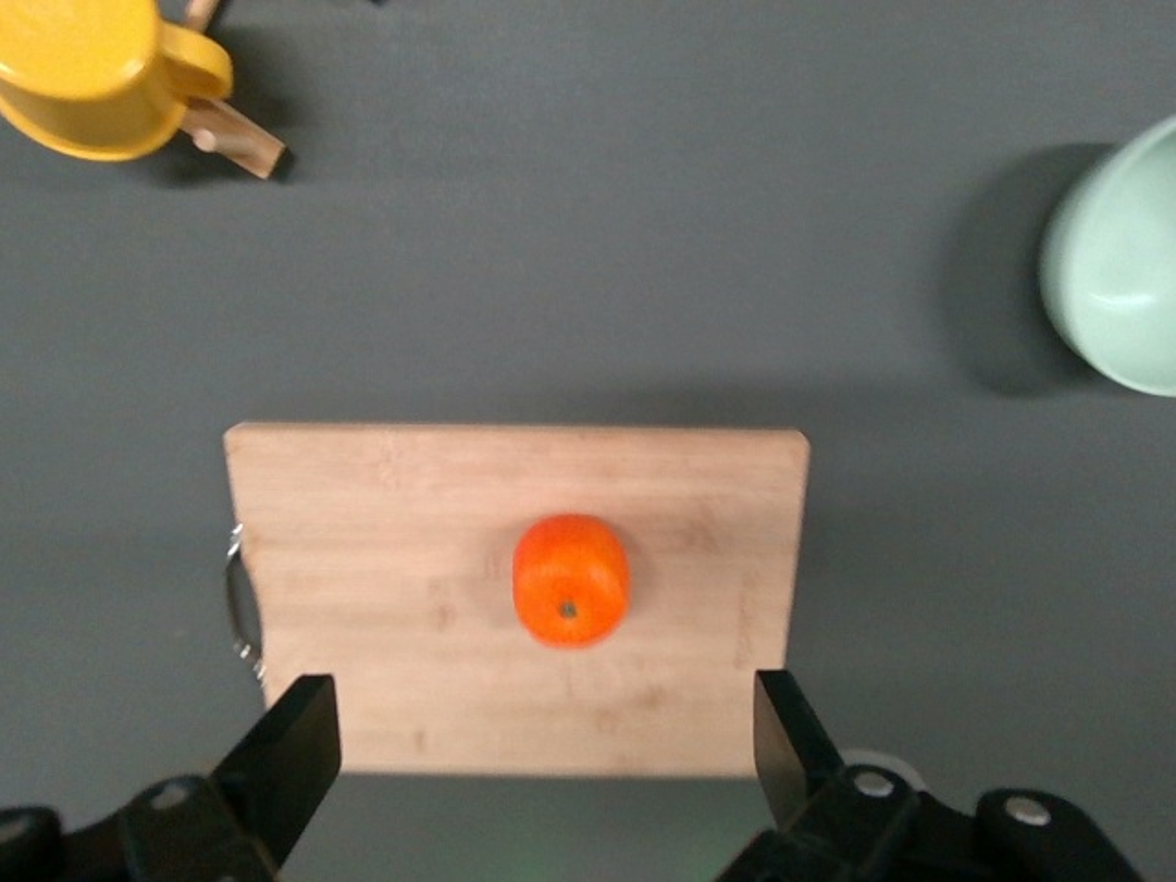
will need to grip the board at x=381, y=531, how wide is it
[mm]
Answer:
327
How much is the width of the orange at x=570, y=559? [mm]
Answer:
61
For this image, determine the depth of the board at x=381, y=531. [mm]
Answer:
419
Depth reading at the orange at x=570, y=559? [mm]
Answer:
372
